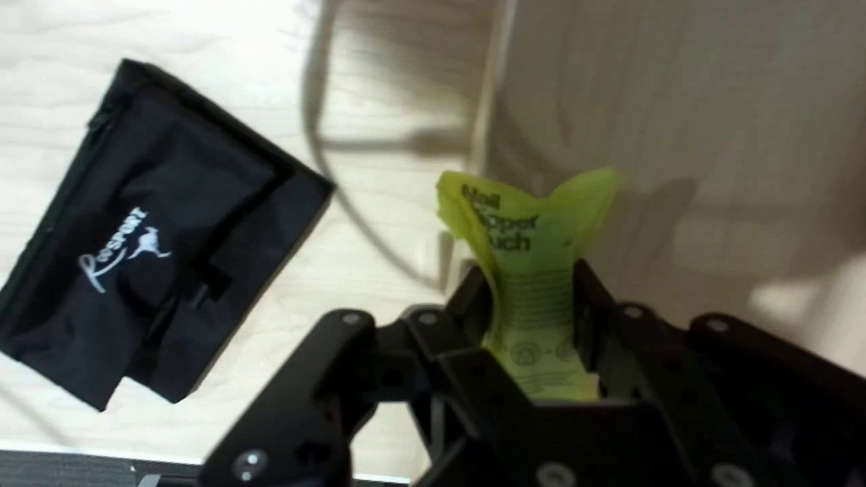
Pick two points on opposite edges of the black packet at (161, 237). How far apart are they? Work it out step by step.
Physical span ≈ 16.6 cm
Endpoints: (69, 391), (233, 118)
Apparent span = √((233 - 69)² + (391 - 118)²) = 318 px
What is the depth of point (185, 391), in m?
0.29
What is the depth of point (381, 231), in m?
0.27
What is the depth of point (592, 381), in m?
0.16
